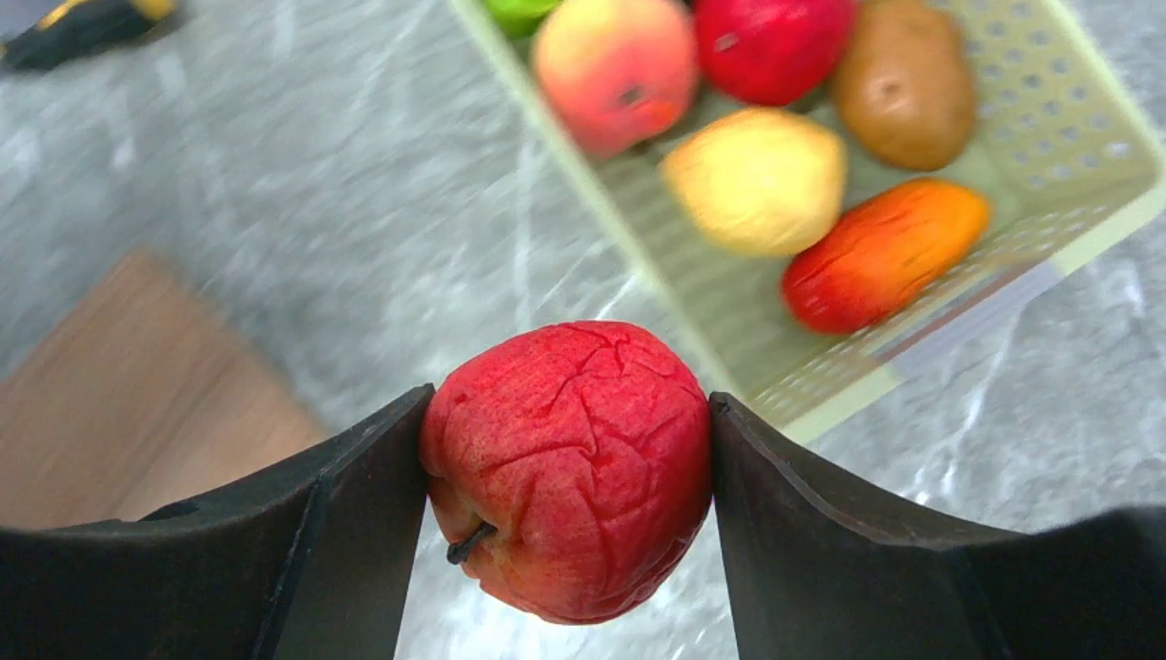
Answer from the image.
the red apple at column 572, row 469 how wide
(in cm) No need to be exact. ~6 centimeters.
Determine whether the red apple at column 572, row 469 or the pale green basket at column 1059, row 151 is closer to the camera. The red apple.
